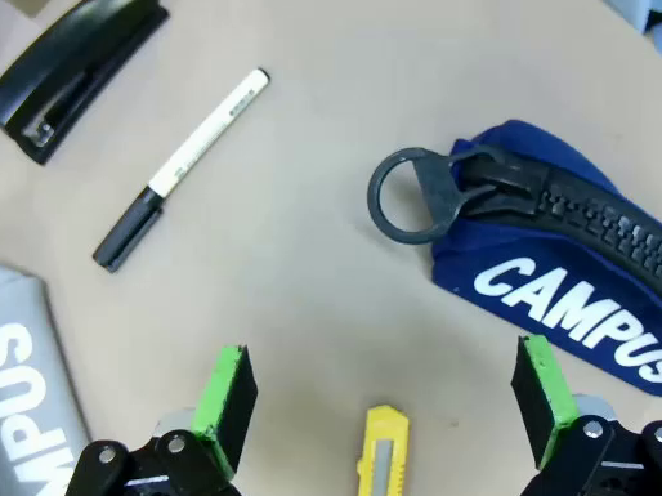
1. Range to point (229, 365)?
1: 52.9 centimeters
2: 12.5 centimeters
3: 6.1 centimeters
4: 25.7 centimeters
2
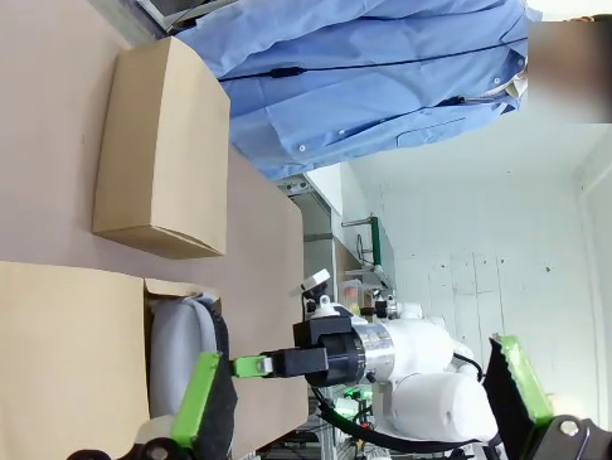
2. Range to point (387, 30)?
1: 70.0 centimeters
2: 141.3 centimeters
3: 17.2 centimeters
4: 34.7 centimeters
1
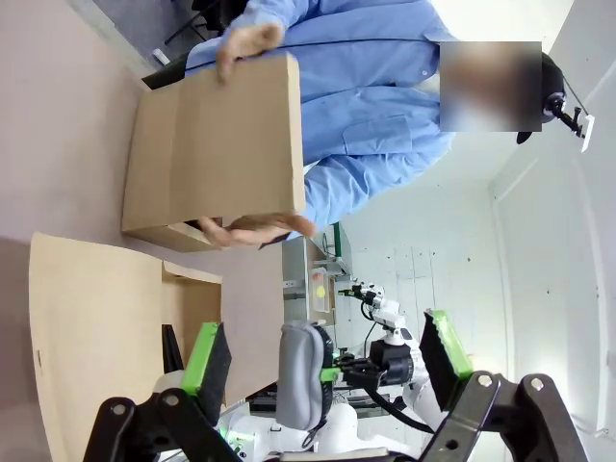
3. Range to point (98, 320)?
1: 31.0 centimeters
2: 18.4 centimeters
1
